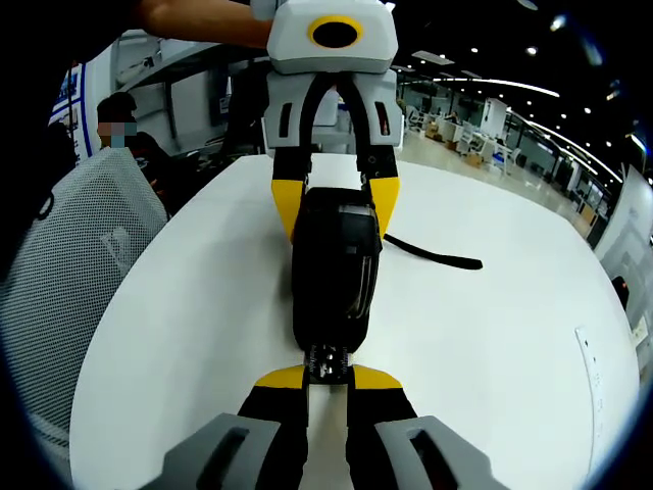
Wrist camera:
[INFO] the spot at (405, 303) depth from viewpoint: 0.177 m
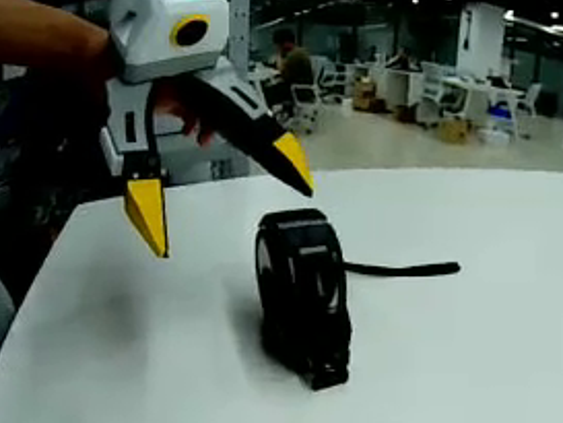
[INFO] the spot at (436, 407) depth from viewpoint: 0.227 m
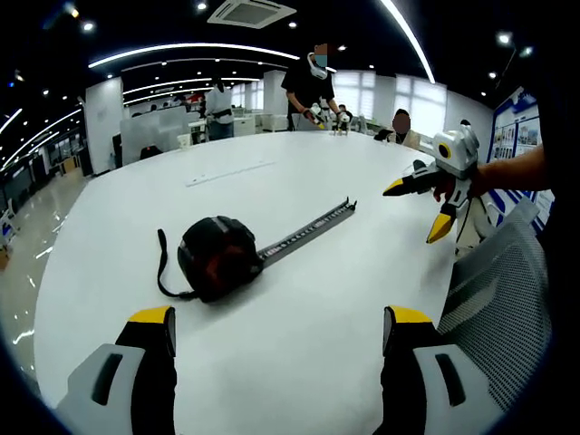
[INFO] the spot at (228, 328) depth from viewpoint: 0.179 m
